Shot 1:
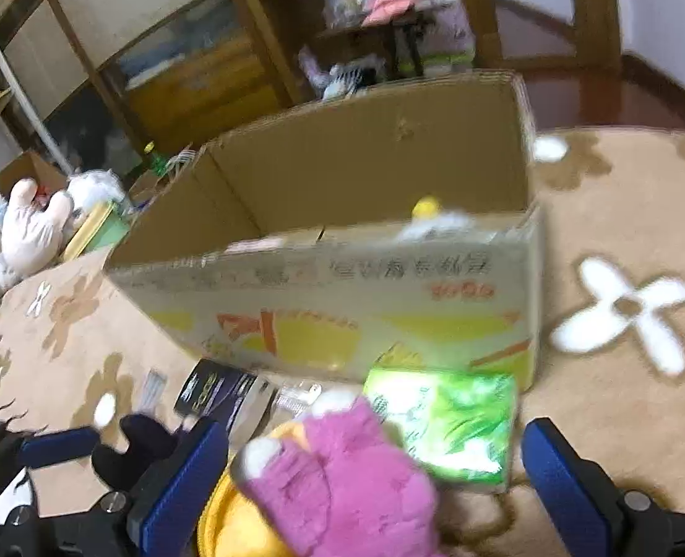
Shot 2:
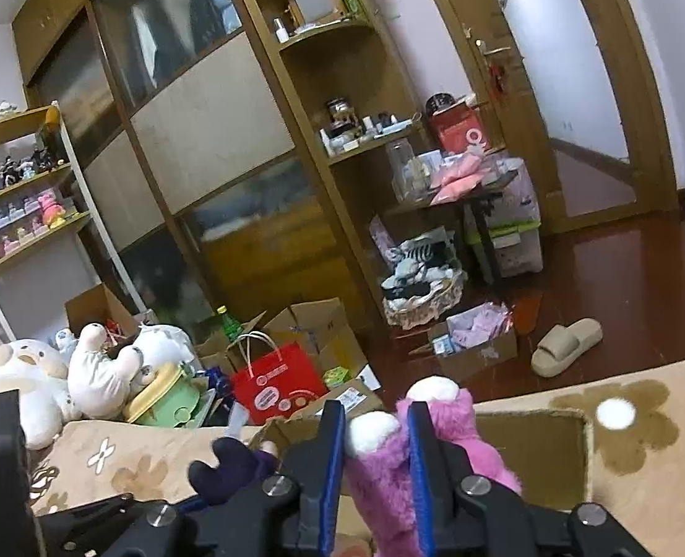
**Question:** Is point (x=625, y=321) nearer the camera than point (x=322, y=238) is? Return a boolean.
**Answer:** true

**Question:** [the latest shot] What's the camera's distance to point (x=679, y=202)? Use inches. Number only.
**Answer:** 53.2

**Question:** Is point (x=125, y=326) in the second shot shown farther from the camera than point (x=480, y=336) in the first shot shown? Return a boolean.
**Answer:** true

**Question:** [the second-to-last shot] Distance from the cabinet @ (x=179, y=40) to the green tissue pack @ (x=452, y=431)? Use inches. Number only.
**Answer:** 61.5

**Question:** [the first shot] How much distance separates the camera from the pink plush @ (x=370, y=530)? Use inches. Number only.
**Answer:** 3.9

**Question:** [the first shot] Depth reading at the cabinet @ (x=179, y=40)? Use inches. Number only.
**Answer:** 45.5

